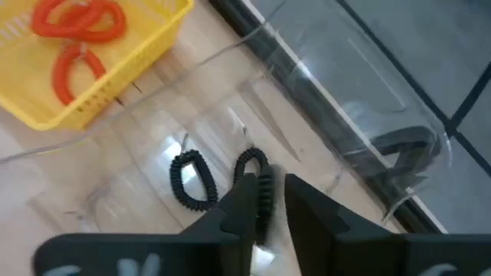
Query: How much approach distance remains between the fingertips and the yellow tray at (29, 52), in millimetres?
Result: 128 millimetres.
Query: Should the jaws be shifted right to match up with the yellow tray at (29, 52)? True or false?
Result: False.
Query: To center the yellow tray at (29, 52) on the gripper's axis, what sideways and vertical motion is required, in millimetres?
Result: 196 millimetres to the left, 52 millimetres up.
